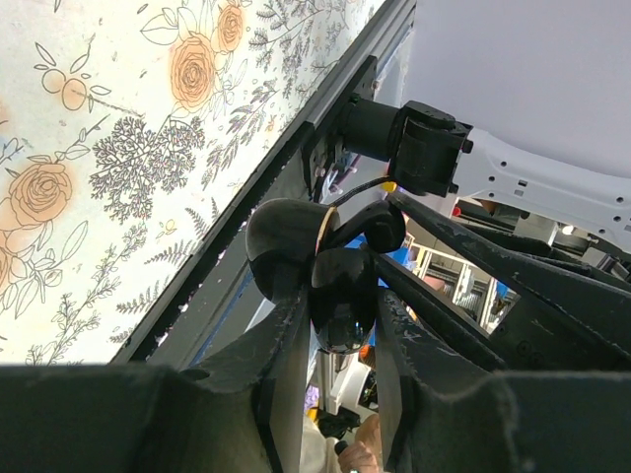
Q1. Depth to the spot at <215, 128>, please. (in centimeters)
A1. 28.0 centimeters.

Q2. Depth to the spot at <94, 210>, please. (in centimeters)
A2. 21.0 centimeters.

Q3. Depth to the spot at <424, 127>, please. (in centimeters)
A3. 43.0 centimeters.

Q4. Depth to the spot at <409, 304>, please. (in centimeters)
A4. 13.8 centimeters.

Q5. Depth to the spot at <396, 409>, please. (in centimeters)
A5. 7.7 centimeters.

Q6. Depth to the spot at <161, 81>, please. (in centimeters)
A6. 22.3 centimeters.

